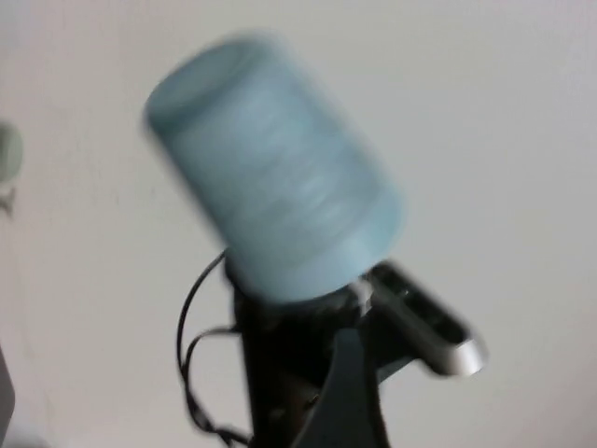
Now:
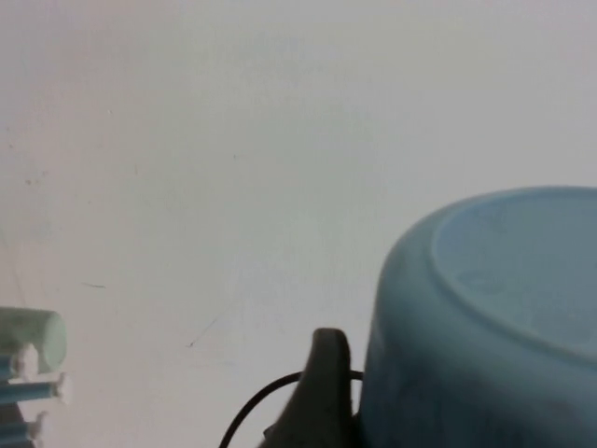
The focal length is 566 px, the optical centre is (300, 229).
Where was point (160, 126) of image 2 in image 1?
out of view
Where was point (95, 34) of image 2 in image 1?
out of view
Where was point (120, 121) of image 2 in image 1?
out of view
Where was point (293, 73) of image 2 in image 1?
out of view
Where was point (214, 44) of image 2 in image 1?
out of view
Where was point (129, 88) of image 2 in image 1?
out of view
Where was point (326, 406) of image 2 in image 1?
on the gripper
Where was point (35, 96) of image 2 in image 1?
out of view
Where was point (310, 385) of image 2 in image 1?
on the gripper
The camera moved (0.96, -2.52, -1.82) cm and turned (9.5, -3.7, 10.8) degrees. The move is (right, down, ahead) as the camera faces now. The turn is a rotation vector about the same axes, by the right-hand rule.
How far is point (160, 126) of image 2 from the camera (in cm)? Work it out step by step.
In image 1: out of view, so can't triangulate
Estimated depth ≈ 50.4 cm
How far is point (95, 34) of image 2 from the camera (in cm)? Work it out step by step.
In image 1: out of view, so can't triangulate
Estimated depth ≈ 48.7 cm
